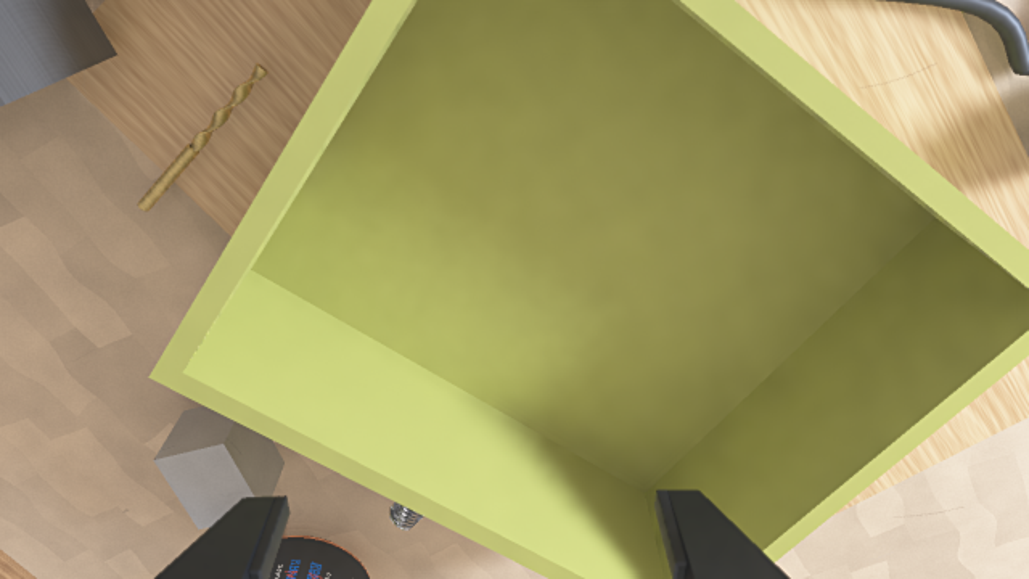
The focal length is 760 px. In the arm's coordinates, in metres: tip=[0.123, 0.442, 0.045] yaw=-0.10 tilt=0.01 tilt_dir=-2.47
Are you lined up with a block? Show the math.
Block: pixel (216, 464)
Spot straight below the gripper: (486, 240)
Error right in the image ≈ -0.109 m
Error up in the image ≈ -0.083 m
Image right, in the arm's axes = (cos(yaw), sin(yaw)) = (cos(-0.10), sin(-0.10)) = (0.995, -0.100)
Image up, in the arm's axes = (-sin(yaw), cos(yaw)) = (0.100, 0.995)
Move = error right · image right + error up · image up = -0.109 · (0.995, -0.100) + (-0.083) · (0.100, 0.995) = (-0.117, -0.072) m
Target = tip + move = (0.123, 0.442) + (-0.117, -0.072) = (0.006, 0.370) m
Length of the move = √((-0.117)² + (-0.072)²) = 0.137 m
Lined up (within 0.02 m)? 0.137 ≥ 0.02, so no
